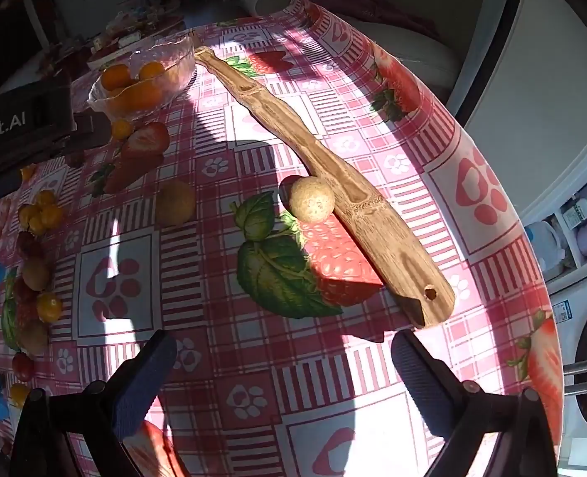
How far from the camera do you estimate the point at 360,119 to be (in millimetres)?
190

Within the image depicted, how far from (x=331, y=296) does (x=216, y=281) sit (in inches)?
2.45

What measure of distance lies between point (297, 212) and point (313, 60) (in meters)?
0.22

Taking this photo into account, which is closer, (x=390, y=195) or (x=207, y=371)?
(x=207, y=371)

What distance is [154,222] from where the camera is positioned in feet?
0.49

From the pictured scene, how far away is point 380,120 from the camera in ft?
0.60

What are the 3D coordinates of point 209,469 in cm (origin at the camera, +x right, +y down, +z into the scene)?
(-4.2, 11.6, 8.5)

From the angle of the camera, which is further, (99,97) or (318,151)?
(99,97)

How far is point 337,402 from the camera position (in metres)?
0.10

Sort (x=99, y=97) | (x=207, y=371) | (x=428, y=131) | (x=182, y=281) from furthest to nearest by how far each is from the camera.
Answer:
(x=99, y=97), (x=428, y=131), (x=182, y=281), (x=207, y=371)

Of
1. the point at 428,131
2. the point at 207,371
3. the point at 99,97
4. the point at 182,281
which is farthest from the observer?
the point at 99,97

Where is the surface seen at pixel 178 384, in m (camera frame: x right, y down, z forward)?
(-0.059, 0.074, 0.106)

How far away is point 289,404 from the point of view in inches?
4.11

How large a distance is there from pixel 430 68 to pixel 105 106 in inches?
28.88

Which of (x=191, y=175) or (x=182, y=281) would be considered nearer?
(x=182, y=281)

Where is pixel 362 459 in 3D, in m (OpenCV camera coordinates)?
(0.037, 0.110, 0.089)

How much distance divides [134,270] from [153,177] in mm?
74

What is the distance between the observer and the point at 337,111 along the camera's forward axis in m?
0.20

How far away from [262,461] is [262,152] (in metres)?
0.19

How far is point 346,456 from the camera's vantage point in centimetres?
9.1

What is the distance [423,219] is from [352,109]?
114 mm

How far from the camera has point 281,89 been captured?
0.22 m

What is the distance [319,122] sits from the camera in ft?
0.64
